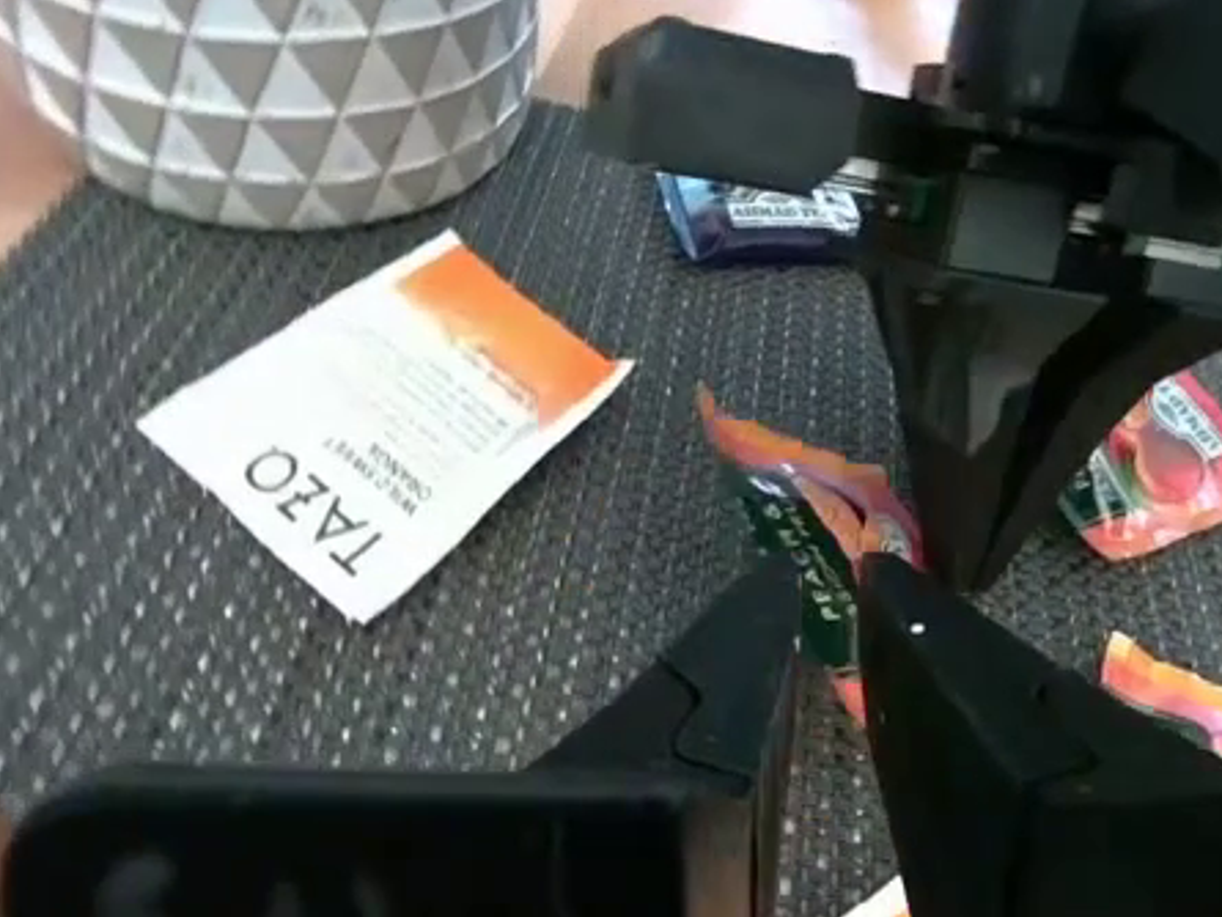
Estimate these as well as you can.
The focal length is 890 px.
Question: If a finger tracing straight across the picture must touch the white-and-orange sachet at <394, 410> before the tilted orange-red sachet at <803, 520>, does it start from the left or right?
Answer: left

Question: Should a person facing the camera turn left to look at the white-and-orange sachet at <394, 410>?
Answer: no

